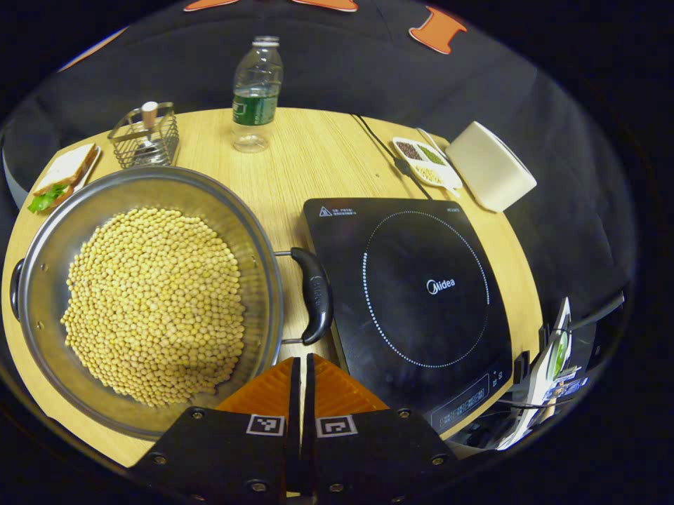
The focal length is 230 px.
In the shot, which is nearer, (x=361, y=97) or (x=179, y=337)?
(x=179, y=337)

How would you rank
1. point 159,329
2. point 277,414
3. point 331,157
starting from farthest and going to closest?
point 331,157
point 159,329
point 277,414

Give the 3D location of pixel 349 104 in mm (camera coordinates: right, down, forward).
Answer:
(52, -415, 446)

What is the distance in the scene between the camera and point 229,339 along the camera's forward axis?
6.17 inches

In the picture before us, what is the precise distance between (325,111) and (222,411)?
0.568 meters

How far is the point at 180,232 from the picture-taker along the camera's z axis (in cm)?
18.1

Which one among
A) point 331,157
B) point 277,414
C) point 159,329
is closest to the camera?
point 277,414

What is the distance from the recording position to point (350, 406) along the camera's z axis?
76 millimetres

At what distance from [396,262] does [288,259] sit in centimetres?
10.0

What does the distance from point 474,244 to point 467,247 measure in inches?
0.74

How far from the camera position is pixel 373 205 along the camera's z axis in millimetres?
222

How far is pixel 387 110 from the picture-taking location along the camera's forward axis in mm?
479

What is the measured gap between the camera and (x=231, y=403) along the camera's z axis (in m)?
0.069

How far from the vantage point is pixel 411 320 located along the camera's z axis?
174mm

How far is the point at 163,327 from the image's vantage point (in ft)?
0.455

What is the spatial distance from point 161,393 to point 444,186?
0.480 metres

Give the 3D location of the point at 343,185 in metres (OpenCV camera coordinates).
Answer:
(0.011, -0.101, 0.287)

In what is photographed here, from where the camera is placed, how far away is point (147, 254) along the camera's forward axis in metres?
0.162

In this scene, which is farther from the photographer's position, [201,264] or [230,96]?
[230,96]

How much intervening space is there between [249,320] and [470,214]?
1.297 ft

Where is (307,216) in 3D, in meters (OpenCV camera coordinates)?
(-0.026, -0.036, 0.194)

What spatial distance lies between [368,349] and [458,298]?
113 millimetres

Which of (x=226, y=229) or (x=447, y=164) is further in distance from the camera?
(x=447, y=164)
